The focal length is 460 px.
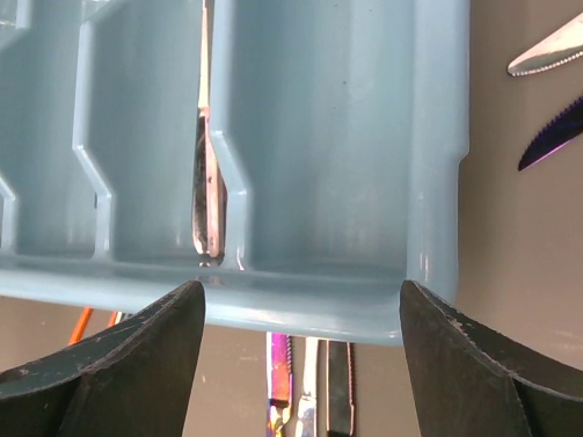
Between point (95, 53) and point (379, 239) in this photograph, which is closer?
point (379, 239)

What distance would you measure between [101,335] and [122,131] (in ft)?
0.90

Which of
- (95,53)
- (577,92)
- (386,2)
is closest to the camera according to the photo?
(577,92)

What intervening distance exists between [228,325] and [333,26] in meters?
0.21

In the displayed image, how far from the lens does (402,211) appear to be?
0.28m

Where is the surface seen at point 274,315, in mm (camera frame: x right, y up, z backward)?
(-8, -48, -222)

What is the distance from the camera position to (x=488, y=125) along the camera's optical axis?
26.4 centimetres

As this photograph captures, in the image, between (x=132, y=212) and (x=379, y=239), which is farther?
(x=132, y=212)

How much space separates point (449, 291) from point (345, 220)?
12.4 cm

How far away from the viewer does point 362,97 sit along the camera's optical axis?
300mm

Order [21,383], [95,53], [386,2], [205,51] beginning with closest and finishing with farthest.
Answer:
[21,383] < [386,2] < [95,53] < [205,51]

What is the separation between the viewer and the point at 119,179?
1.123 ft

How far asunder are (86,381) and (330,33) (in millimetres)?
288

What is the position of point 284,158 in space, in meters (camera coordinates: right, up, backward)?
(-0.004, 0.039, -0.297)

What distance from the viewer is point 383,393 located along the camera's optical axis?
11.18 inches

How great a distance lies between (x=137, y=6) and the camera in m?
0.35

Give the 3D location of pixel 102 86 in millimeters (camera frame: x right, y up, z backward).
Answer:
(-135, 94, -332)

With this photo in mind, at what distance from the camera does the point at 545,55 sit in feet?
0.82

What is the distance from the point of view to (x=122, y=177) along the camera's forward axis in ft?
1.13

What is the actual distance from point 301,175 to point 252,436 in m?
0.19

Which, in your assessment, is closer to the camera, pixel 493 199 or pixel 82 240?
pixel 493 199

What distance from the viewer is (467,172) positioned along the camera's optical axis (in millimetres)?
268

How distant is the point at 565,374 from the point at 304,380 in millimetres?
253
